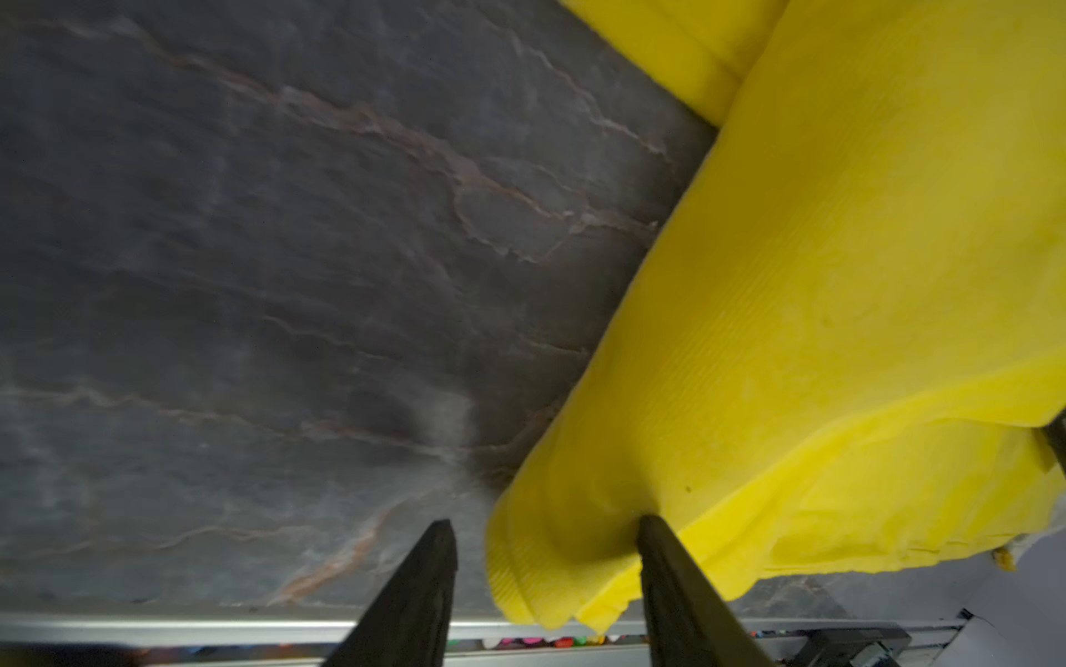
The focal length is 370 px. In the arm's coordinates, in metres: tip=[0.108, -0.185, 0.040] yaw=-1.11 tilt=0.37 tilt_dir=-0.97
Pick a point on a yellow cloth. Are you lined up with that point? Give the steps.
Yellow cloth: at (838, 327)
Going straight down, the gripper lands at: (525, 520)
Error right in the picture ≈ 0.074 m
Error up in the picture ≈ 0.049 m
Picture right, in the arm's axes = (cos(yaw), sin(yaw)) = (cos(-1.11), sin(-1.11)) = (0.445, -0.896)
Picture up, in the arm's axes = (-sin(yaw), cos(yaw)) = (0.896, 0.445)
Move = error right × picture right + error up × picture up = 0.074 × (0.445, -0.896) + 0.049 × (0.896, 0.445) = (0.077, -0.044) m
Target = tip + move = (0.108, -0.185) + (0.077, -0.044) = (0.185, -0.229) m
Distance to move = √(0.077² + (-0.044)²) = 0.089 m
Lined up (within 0.02 m)? 0.089 ≥ 0.02, so no
